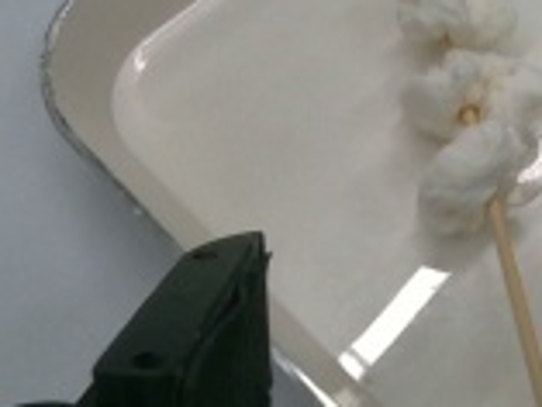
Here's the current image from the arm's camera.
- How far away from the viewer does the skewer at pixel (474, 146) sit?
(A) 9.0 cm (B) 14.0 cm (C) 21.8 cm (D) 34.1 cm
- B
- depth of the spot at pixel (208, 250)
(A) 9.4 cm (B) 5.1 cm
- A
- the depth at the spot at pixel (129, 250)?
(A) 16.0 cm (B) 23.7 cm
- A
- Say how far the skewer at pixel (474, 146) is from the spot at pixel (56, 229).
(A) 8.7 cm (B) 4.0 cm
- A
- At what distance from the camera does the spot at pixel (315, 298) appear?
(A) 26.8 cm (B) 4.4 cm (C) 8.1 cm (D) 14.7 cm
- D
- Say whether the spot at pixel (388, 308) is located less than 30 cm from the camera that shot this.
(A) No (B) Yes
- B
